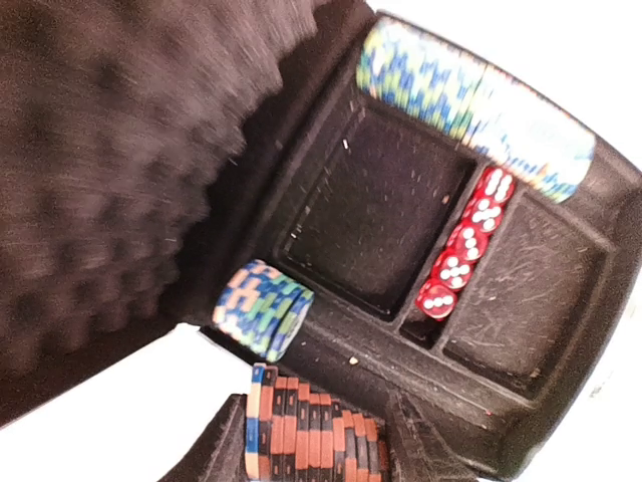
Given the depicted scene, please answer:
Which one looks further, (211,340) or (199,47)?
(211,340)

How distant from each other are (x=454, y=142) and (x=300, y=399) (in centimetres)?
14.2

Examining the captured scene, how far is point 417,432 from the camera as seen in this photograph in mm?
69

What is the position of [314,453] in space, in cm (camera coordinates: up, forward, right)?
(-5.8, 7.9, -0.1)

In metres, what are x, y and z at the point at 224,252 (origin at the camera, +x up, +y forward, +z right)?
(-0.008, 0.158, -0.045)

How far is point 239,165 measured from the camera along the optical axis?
154 mm

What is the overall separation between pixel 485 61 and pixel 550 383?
17.5cm

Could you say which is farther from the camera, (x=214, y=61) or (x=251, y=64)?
(x=251, y=64)

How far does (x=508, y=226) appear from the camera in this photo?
16.7 cm

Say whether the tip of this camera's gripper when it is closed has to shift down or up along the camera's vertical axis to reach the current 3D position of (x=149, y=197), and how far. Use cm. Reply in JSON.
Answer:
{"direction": "up", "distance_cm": 6.5}

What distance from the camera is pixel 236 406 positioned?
0.08 metres

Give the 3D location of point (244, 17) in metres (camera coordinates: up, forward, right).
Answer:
(0.076, 0.101, -0.026)

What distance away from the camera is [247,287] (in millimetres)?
155

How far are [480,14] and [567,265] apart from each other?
0.571 ft

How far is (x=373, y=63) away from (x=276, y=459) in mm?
165

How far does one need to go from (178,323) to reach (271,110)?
11.2 cm

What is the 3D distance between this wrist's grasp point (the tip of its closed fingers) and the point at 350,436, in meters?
0.01

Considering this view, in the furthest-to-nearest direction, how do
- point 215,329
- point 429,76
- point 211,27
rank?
point 215,329 → point 429,76 → point 211,27

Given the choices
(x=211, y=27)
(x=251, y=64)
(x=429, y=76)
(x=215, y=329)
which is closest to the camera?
(x=211, y=27)

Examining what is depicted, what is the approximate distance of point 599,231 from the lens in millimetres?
148

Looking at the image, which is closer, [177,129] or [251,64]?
[177,129]

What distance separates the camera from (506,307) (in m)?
0.17

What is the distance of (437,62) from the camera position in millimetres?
144

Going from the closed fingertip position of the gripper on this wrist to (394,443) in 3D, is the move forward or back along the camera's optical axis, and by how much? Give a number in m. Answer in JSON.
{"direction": "back", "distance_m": 0.018}

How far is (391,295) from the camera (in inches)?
6.94

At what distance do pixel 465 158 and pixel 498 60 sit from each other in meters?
0.08

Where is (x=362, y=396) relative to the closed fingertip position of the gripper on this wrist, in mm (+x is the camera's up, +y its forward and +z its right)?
(-33, 74, 23)
